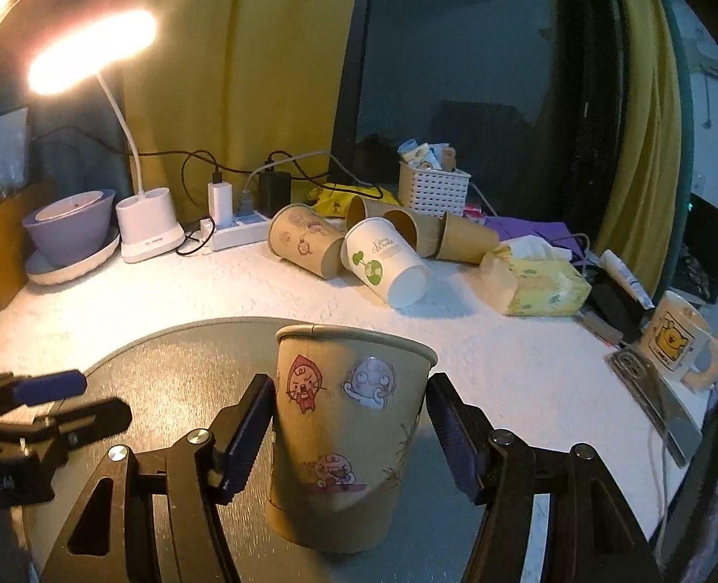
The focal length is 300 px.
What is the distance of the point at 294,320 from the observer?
0.848 ft

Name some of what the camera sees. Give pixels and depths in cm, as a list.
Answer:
- tissue pack (534,278): 27.9 cm
- round grey mat (171,370): 18.7 cm

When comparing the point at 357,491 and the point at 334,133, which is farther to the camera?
the point at 334,133

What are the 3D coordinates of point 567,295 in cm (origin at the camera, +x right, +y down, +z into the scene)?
(24.1, 0.3, 28.2)

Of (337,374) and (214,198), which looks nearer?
(337,374)

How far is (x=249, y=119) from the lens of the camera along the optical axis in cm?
35.8

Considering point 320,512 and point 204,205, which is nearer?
point 320,512

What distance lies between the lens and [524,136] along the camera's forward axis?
0.743 metres

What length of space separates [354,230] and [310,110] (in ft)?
0.749

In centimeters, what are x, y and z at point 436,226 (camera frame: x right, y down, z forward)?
(10.1, -8.5, 37.5)

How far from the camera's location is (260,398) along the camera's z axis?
9.7 cm

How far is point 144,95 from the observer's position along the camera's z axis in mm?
260

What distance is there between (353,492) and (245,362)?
15.0 cm

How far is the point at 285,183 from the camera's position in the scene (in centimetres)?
40.7

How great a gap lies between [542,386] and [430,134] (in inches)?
22.53

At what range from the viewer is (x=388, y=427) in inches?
3.60

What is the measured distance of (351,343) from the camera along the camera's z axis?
0.302 ft

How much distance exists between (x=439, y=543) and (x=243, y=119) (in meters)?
0.498
